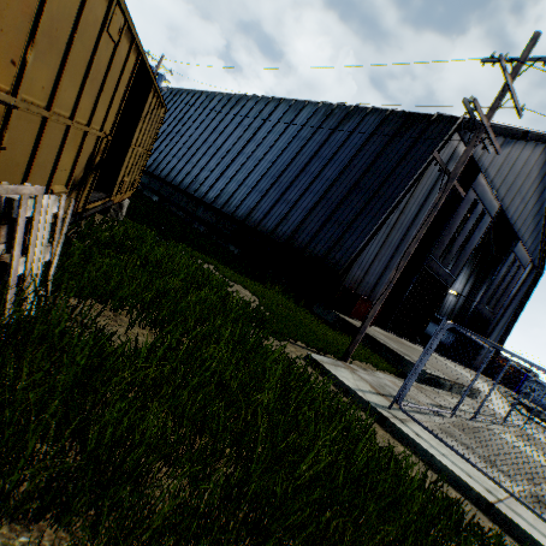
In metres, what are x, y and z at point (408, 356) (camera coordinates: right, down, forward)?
(5.39, 3.35, 14.99)

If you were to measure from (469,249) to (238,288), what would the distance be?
17912mm

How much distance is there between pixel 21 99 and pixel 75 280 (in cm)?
242

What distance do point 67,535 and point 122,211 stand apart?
12.7 m

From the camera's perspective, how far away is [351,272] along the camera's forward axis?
744 inches

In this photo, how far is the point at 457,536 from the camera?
4412 mm

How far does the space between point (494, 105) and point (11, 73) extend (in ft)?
34.9

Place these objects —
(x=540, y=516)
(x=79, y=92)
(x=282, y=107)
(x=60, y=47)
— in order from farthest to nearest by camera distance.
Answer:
(x=282, y=107), (x=540, y=516), (x=79, y=92), (x=60, y=47)

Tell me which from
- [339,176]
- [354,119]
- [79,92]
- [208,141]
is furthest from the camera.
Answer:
[208,141]

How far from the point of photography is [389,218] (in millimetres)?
18789

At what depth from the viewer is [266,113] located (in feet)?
97.3

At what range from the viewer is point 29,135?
4.13m

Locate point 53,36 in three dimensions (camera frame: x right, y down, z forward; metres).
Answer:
(-2.07, -2.22, 3.82)

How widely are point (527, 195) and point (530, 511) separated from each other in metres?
27.0

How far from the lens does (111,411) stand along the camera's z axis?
2.80m

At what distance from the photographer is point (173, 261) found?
966cm

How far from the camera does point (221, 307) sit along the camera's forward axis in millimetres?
8438

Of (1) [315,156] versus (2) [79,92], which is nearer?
(2) [79,92]

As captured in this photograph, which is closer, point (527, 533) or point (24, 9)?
point (24, 9)

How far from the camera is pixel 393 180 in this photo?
750 inches

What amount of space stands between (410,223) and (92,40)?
1801 cm

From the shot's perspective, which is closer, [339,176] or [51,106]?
[51,106]

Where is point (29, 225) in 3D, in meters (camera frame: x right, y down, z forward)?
(-2.59, -0.49, 4.19)
